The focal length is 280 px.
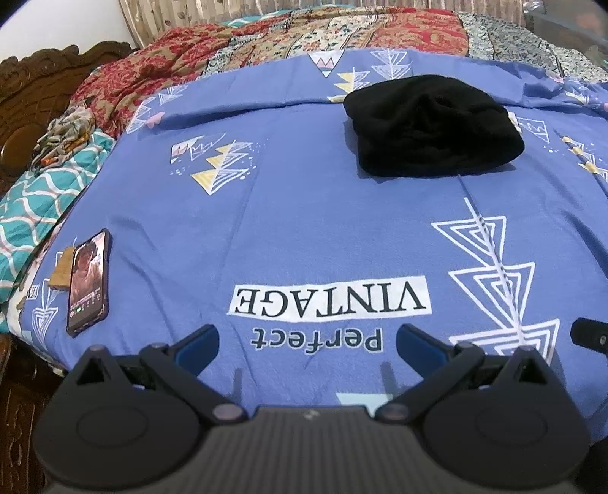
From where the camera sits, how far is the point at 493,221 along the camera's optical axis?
0.770 feet

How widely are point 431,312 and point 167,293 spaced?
237 millimetres

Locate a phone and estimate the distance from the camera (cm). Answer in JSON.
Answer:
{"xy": [88, 277], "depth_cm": 28.2}

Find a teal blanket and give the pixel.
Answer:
(34, 205)

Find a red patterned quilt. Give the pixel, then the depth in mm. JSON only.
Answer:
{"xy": [266, 49], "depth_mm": 550}

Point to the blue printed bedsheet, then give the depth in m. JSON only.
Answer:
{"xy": [304, 213], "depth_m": 0.292}

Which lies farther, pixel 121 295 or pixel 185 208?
pixel 185 208

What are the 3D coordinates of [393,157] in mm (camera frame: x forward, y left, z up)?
(288, -90, 113)

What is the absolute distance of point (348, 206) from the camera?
11.33 inches

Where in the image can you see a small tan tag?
(63, 268)

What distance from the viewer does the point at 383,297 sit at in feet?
0.704

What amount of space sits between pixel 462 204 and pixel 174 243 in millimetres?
315

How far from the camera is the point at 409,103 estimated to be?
25.6 centimetres

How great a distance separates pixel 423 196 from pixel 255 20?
1145mm

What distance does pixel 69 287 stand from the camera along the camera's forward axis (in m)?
0.293

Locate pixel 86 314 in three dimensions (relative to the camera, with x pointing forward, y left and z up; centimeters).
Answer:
(24.9, 26.2, -6.3)

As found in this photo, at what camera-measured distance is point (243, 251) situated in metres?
0.273

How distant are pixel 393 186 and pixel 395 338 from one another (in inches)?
6.94

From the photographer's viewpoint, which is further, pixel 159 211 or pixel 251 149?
pixel 251 149

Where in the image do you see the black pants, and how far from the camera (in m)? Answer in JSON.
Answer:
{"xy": [433, 125], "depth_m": 0.263}

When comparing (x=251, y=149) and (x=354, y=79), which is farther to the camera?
(x=354, y=79)

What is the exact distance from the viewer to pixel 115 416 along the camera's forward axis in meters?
0.048

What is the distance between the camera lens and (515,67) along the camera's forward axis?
379 millimetres
